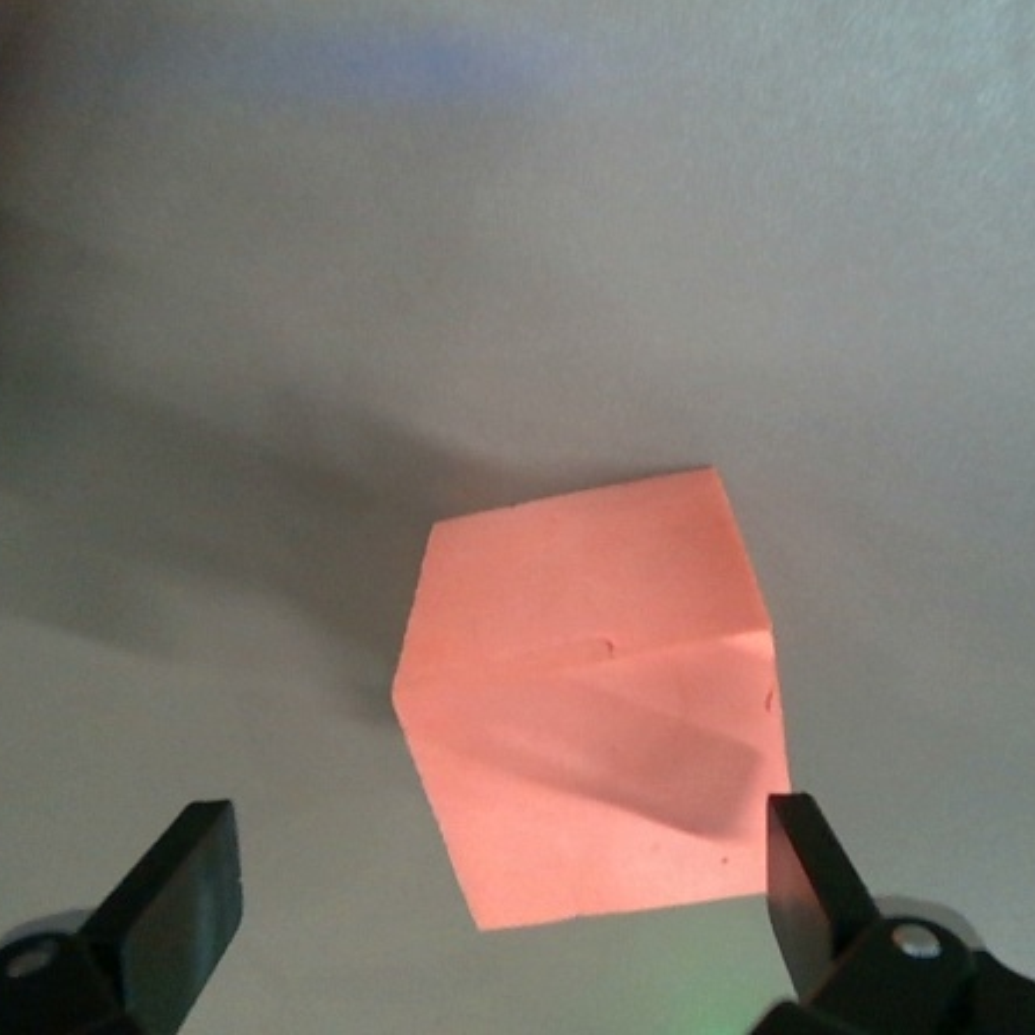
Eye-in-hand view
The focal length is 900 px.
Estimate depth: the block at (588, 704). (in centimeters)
Roughly 14.2 centimeters

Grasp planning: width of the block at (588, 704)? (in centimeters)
Roughly 6.0 centimeters

